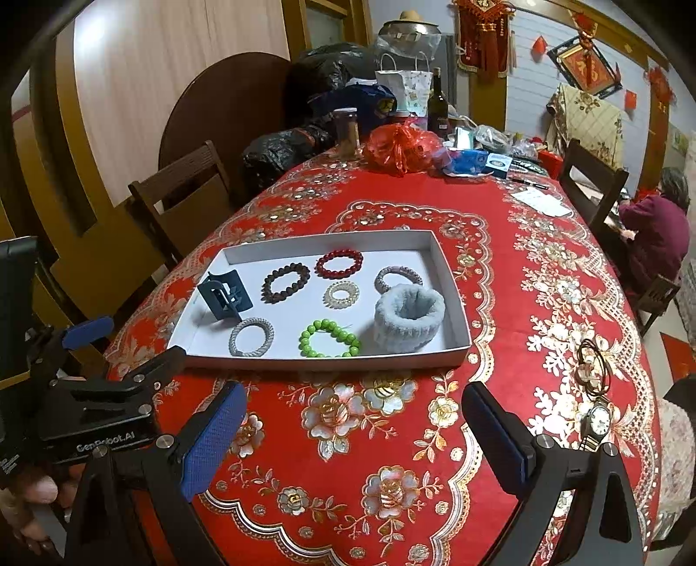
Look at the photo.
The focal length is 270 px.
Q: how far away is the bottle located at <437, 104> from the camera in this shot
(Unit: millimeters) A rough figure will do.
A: 701 mm
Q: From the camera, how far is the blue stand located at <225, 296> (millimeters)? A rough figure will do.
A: 302 mm
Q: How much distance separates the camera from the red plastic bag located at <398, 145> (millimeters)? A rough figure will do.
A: 618 mm
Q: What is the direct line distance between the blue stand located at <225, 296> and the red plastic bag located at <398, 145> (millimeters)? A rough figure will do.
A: 600 mm
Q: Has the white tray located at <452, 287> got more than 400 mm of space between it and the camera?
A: no
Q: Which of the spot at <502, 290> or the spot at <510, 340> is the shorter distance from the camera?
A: the spot at <510, 340>
